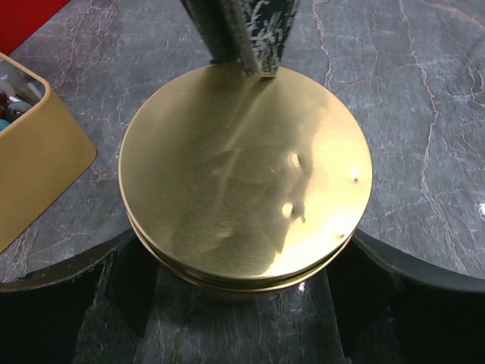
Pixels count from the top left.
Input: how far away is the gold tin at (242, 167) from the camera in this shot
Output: 9.2 centimeters
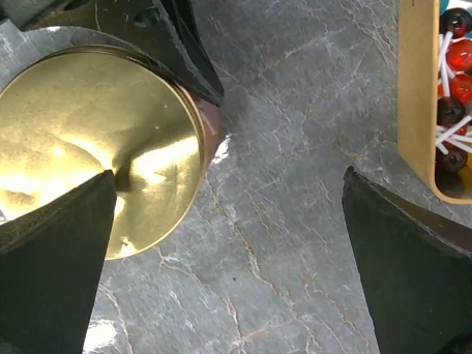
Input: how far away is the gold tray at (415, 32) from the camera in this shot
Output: 17.2 centimeters
